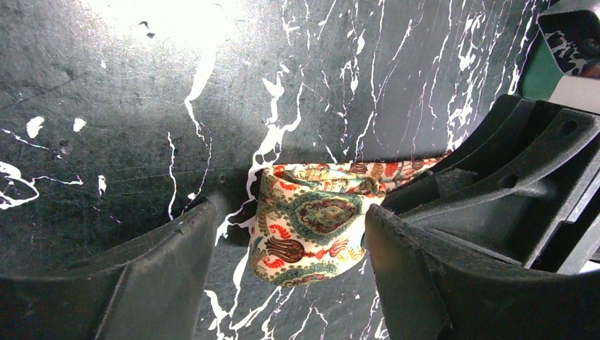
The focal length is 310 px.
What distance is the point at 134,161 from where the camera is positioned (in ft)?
0.40

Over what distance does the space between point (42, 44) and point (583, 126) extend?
206mm

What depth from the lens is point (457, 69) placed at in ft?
0.82

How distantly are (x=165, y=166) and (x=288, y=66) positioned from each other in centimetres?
7.4

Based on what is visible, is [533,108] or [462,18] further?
[462,18]

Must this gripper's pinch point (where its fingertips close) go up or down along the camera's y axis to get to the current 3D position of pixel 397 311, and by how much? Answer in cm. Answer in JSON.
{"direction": "down", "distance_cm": 3.0}

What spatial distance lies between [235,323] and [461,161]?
0.17 metres

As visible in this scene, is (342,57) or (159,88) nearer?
(159,88)

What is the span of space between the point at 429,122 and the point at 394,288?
183mm

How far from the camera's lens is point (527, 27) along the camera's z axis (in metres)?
0.31

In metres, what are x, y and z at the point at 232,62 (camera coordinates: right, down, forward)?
(-0.027, -0.047, 0.131)

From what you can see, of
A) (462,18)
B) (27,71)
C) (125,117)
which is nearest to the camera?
(27,71)

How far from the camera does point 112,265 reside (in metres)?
0.07

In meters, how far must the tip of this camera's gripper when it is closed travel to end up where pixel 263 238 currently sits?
0.02

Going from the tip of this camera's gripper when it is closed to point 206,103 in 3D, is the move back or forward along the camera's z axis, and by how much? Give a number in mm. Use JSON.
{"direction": "back", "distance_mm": 19}

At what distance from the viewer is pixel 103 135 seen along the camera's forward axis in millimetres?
111

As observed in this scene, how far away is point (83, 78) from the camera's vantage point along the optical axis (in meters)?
0.10

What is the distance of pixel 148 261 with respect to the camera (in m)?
0.08

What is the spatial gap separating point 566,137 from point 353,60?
0.11m

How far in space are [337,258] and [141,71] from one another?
0.403ft

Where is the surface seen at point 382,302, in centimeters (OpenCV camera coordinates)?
(3.5, 5.1, 12.0)

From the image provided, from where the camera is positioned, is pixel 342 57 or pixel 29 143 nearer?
pixel 29 143

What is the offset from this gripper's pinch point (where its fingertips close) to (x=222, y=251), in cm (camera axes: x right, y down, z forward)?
(-3.6, 2.5, 1.5)

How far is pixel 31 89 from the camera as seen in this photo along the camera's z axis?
9.4cm

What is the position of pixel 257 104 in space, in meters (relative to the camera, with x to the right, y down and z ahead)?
(-0.017, -0.033, 0.146)

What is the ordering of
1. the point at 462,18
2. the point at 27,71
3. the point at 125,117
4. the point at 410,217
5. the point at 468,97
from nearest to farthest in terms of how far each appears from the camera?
the point at 27,71 → the point at 125,117 → the point at 410,217 → the point at 462,18 → the point at 468,97

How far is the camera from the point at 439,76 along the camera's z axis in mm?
237
